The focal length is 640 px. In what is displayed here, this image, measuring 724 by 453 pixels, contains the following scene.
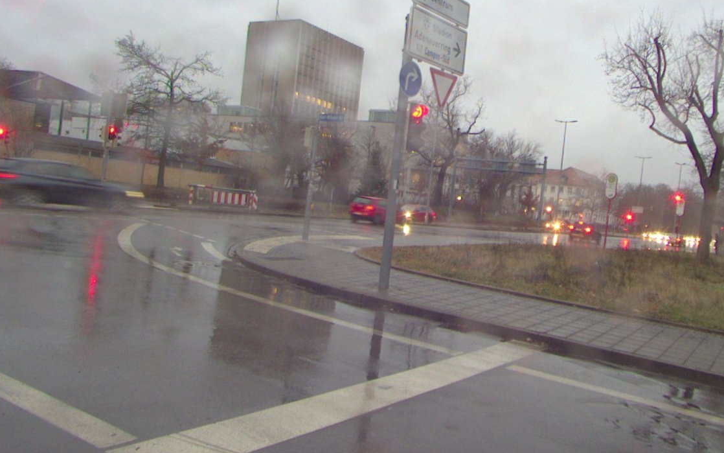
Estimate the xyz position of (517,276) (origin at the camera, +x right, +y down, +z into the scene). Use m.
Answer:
(3.36, 1.03, 13.51)

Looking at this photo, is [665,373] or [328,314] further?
[328,314]

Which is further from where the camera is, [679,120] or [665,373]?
[679,120]

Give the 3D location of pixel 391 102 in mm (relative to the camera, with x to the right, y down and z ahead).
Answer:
(542, -2119, 11348)

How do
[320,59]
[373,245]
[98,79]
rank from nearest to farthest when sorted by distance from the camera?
1. [320,59]
2. [373,245]
3. [98,79]

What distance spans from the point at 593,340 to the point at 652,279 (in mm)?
6575

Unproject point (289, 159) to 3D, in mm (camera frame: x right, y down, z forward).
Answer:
(-8461, -7675, 77051)

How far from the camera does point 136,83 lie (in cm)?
5490

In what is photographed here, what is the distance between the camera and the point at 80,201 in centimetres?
2025

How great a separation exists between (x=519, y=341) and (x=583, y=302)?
11.4ft

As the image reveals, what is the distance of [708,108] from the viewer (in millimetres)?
23215

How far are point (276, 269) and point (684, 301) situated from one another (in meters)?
7.81

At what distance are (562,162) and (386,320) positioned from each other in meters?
66.4

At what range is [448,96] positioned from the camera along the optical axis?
11544mm

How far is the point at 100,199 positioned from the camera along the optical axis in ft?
67.7

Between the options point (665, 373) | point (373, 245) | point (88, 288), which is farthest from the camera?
point (373, 245)

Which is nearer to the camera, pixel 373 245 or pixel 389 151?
pixel 389 151

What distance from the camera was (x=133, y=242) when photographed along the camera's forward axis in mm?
14621

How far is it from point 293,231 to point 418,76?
423 inches

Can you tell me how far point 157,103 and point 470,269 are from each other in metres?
47.9

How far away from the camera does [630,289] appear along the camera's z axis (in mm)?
12352

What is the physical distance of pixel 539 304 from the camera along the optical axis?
11.0 meters

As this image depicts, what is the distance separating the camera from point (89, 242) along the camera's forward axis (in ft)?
43.7
